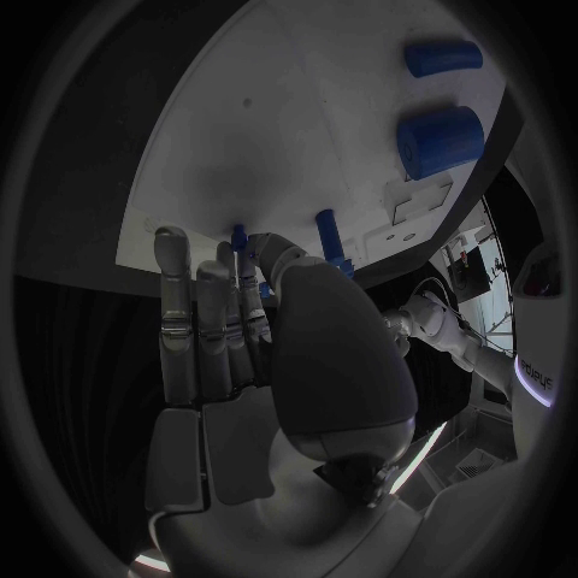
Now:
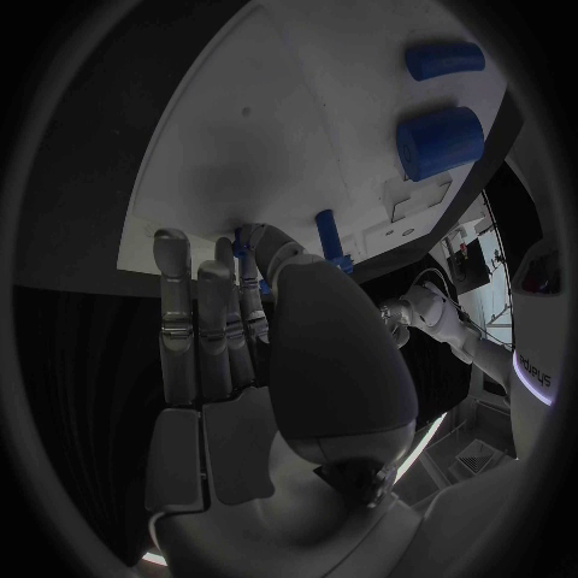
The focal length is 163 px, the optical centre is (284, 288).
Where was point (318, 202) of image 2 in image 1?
[319, 202]
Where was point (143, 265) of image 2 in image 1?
[143, 262]
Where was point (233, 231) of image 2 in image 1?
[232, 229]
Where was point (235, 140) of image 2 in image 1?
[236, 133]
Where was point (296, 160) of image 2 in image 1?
[297, 157]
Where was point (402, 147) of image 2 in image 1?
[403, 146]
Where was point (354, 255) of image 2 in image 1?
[355, 260]
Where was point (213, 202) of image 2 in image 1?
[213, 197]
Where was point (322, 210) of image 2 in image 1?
[322, 209]
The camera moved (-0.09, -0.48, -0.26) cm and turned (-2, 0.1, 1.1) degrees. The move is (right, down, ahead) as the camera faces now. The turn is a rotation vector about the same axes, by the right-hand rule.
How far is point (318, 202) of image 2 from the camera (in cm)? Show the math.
Same point in image 1: (319, 202)
Lens distortion: too large to triangulate
Depth by eye ≈ 12.1 cm
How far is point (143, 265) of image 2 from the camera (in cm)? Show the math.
Same point in image 1: (143, 262)
Lens distortion: too large to triangulate
Depth by eye ≈ 14.2 cm
